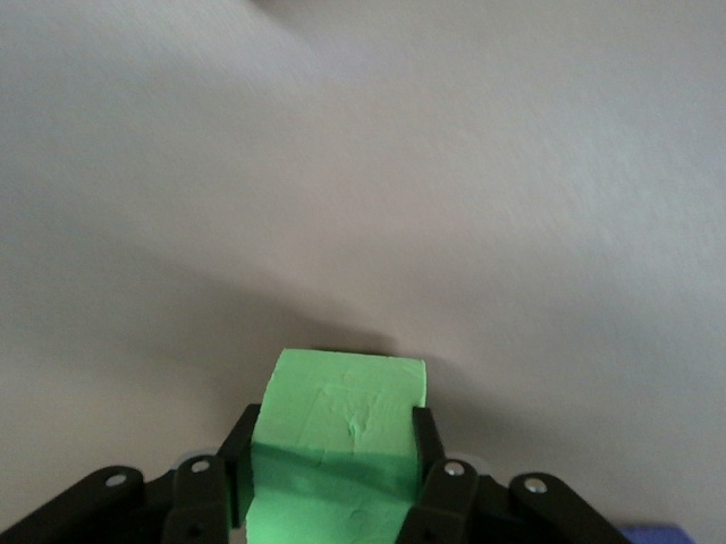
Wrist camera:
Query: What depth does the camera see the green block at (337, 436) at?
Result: Around 13.4cm
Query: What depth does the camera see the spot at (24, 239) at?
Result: Around 19.2cm
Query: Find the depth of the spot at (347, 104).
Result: Around 17.5cm
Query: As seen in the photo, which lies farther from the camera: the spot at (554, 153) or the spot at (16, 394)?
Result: The spot at (16, 394)
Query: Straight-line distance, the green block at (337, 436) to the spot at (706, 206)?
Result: Around 17.9cm
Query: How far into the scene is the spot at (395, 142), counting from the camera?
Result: Around 17.9cm
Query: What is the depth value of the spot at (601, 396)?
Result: Around 21.1cm
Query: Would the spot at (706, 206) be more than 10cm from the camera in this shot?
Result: Yes
